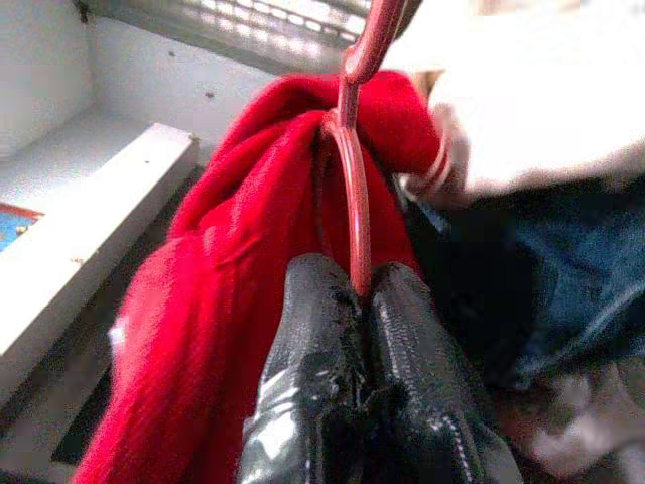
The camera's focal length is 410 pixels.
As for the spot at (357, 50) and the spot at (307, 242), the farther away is the spot at (307, 242).
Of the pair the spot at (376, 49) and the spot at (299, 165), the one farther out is the spot at (299, 165).
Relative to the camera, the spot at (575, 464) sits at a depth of 8 inches.
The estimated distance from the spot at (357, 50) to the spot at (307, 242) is 2 inches.
